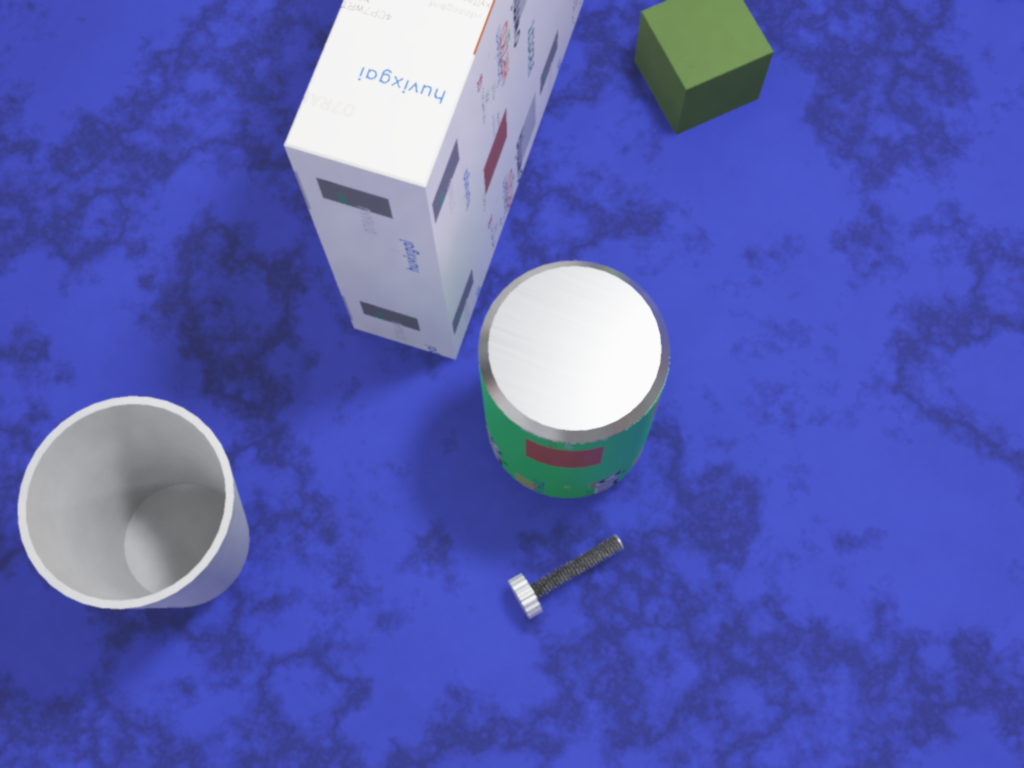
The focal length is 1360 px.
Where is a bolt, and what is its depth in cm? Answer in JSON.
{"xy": [560, 575], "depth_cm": 59.5}
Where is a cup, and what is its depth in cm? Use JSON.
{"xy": [133, 508], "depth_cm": 61.1}
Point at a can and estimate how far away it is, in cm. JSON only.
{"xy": [571, 376], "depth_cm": 51.9}
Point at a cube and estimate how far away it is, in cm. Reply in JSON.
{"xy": [701, 58], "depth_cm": 62.9}
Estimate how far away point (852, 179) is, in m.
0.660
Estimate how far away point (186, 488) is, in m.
0.617
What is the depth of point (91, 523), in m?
0.579
